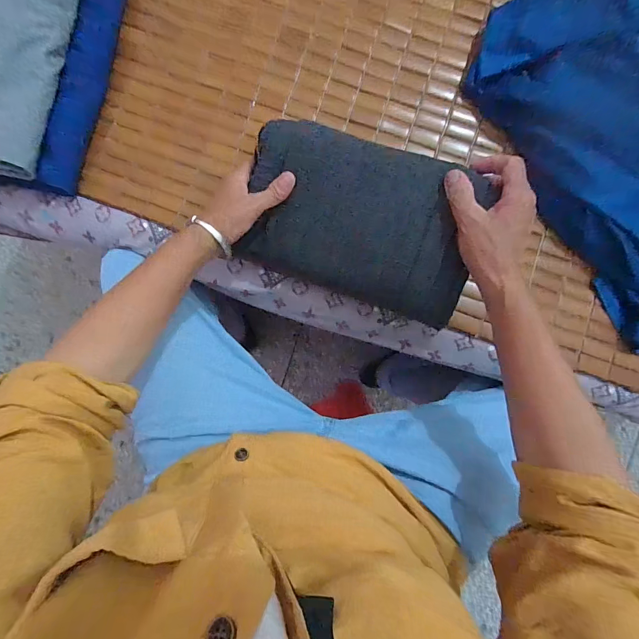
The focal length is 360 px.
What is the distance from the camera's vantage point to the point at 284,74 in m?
0.501

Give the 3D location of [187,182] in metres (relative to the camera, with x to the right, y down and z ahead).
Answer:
(-0.178, -0.181, 0.485)

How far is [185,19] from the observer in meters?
0.493

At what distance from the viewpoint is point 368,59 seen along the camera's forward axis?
50.6 centimetres

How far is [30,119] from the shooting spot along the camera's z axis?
1.415ft

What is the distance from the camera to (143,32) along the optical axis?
486 mm

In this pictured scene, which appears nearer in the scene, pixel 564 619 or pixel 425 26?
pixel 564 619

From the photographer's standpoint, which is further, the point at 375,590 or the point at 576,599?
the point at 576,599

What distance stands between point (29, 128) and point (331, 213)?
37.6 centimetres

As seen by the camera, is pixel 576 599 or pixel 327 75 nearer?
pixel 576 599

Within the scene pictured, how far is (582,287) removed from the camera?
1.567ft

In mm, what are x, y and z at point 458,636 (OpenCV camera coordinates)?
(75, 173, 194)

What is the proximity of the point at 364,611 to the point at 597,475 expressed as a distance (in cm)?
20.4

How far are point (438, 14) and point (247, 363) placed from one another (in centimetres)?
52.2

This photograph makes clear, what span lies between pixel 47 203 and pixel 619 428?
4.100ft

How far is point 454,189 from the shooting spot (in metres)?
0.358

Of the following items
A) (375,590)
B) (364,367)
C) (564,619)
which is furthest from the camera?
(364,367)

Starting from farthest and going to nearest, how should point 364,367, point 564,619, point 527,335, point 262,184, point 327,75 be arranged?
1. point 364,367
2. point 327,75
3. point 262,184
4. point 527,335
5. point 564,619

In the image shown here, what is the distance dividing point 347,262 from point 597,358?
330 millimetres

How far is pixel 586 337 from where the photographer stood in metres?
0.472

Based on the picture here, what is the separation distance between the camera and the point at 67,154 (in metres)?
0.455

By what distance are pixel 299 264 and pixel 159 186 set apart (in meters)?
0.212

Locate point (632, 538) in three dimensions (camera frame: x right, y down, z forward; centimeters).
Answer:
(20.8, 14.8, 24.7)
